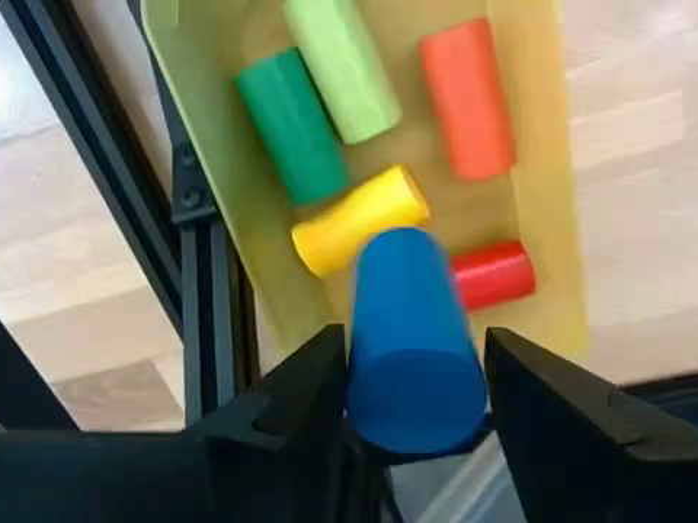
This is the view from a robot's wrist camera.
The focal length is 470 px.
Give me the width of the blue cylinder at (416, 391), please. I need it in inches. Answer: About 1.0 in.
